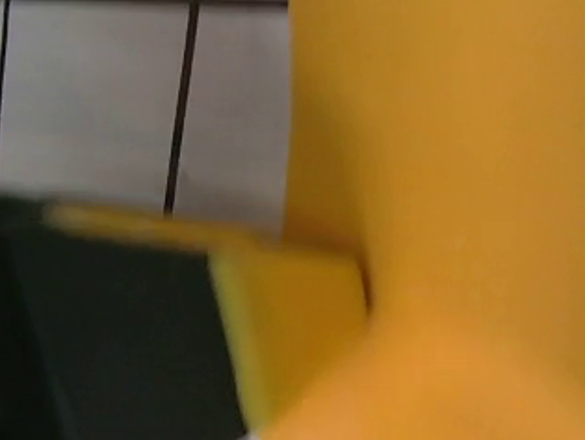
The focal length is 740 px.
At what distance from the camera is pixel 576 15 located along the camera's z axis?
12.9cm

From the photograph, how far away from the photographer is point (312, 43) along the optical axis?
0.172 metres

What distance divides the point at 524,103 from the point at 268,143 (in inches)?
2.62

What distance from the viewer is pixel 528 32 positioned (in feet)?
0.444

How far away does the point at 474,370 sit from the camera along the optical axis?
14.0 centimetres

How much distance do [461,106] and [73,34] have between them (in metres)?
0.142

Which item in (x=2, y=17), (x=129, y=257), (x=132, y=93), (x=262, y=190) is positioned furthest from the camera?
(x=2, y=17)

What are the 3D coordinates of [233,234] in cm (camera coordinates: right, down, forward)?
(-1.4, 0.4, 17.5)

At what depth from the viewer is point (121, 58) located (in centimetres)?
22.3

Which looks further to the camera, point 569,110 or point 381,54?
point 381,54

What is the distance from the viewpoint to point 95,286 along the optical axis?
0.126 metres

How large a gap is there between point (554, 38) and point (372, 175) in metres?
0.046

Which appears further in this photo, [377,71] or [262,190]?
[262,190]

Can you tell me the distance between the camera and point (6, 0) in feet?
0.886

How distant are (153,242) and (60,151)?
0.421ft

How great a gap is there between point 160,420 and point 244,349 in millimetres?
19

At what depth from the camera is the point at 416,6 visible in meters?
0.153

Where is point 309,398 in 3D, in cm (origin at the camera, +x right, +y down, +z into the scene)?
(0.4, 4.2, 16.9)

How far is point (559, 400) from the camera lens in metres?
0.127

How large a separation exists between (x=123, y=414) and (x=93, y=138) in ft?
0.401

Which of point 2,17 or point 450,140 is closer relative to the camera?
point 450,140

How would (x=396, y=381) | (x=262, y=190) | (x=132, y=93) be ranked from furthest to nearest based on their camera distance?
(x=132, y=93), (x=262, y=190), (x=396, y=381)

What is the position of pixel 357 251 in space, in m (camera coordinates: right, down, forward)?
(0.014, 0.007, 0.161)
